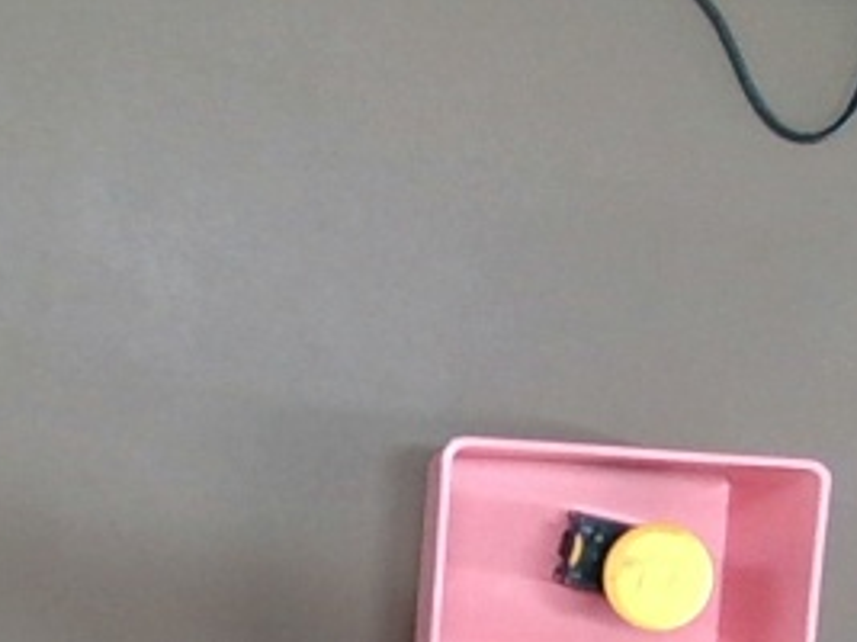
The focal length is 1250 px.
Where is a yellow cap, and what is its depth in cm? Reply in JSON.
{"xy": [659, 563], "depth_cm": 43.8}
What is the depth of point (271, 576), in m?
0.52
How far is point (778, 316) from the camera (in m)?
0.52
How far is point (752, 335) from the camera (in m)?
0.52
